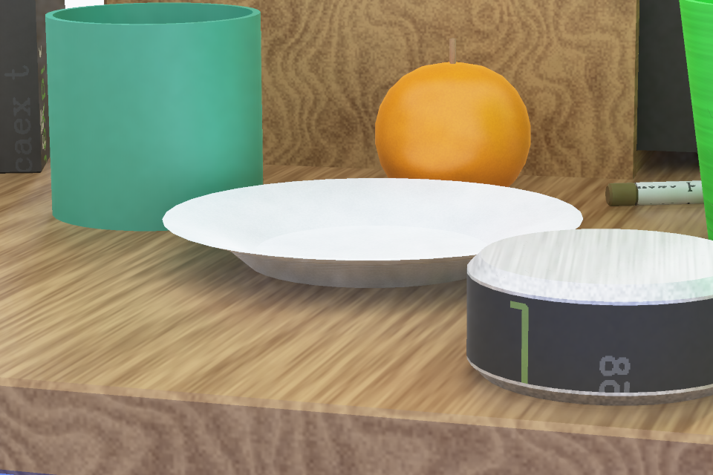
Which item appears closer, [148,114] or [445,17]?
[148,114]

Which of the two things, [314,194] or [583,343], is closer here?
[583,343]

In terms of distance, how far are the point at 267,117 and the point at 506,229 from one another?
216mm

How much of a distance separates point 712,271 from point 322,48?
15.48 inches

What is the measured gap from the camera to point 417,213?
2.763ft

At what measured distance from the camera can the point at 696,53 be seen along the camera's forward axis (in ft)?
2.62

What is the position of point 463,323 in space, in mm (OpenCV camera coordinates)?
(35, 28, 703)

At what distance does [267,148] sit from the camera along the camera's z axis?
99.7cm

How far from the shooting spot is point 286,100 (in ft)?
3.25

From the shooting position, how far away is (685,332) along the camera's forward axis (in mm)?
603

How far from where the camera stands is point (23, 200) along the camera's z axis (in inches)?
36.02

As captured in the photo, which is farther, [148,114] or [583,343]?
[148,114]

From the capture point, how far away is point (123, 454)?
2.076ft

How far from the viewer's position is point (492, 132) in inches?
34.06

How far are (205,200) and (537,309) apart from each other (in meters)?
0.25

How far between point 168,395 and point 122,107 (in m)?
0.24

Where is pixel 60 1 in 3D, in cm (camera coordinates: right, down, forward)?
(-14.8, -11.8, 108.4)
